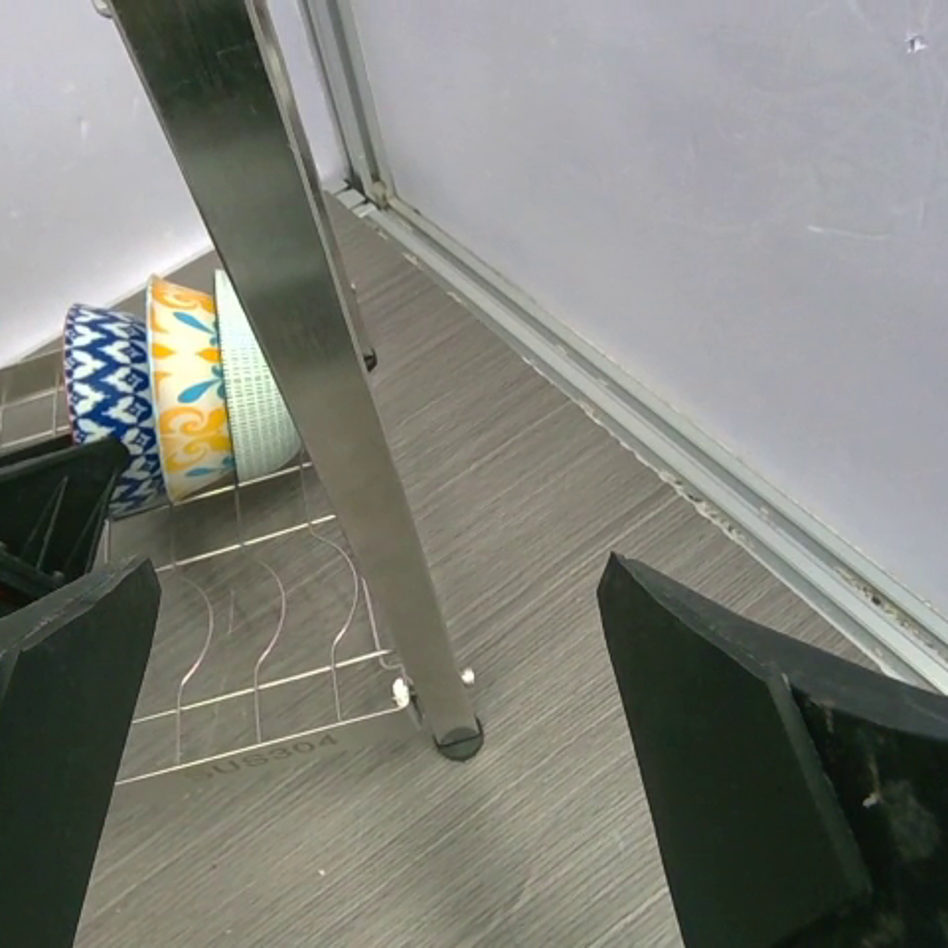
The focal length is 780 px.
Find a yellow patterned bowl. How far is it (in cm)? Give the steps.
Pixel: (188, 384)
Edge pixels: (176, 286), (200, 488)
Apparent size = sqrt((200 - 176)**2 + (488 - 286)**2) = 203 px
Actual size ~ 10.1 cm
Depth = focal length * actual size / apparent size = 780 * 10.1 / 203 = 38.8 cm
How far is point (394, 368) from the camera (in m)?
0.516
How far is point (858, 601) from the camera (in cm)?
38.8
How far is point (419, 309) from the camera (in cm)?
54.4
